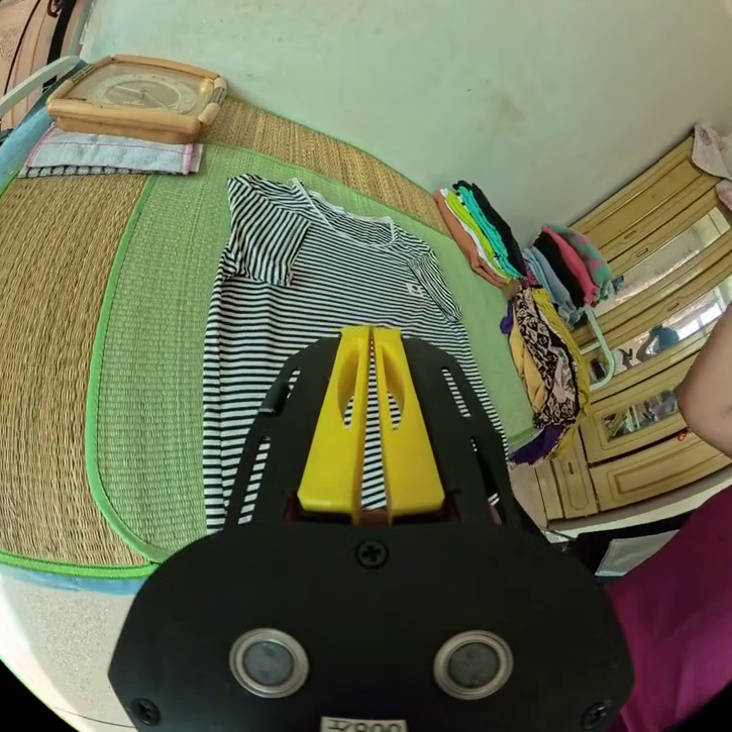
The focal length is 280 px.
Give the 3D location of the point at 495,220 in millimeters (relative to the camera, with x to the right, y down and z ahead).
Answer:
(491, -541, 912)

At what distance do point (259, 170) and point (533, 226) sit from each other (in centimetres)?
176.0

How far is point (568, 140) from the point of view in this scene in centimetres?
87.2

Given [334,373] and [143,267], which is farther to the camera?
[143,267]

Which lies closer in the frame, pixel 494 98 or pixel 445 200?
pixel 494 98

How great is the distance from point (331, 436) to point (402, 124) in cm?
112.6

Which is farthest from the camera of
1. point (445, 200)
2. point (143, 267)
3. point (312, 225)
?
point (445, 200)

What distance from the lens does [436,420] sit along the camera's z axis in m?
0.083

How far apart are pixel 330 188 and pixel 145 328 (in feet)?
1.919

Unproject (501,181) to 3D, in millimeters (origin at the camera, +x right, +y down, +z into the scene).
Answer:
(679, -906, 1122)

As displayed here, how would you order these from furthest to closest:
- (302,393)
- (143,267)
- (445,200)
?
(445,200), (143,267), (302,393)

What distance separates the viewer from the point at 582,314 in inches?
60.05

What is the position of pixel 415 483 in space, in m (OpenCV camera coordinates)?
(0.013, 0.030, 0.069)

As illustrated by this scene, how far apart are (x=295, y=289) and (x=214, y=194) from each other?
253 millimetres

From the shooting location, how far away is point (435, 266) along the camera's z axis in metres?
0.785

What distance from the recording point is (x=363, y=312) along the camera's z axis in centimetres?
54.3

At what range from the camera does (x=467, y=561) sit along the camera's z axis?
48 mm

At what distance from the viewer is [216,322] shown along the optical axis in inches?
13.47

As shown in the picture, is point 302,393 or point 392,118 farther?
point 392,118

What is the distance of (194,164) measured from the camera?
397mm

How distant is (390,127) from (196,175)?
2.422 ft

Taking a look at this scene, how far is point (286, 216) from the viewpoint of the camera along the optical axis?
501mm

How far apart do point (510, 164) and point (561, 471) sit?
1.999m
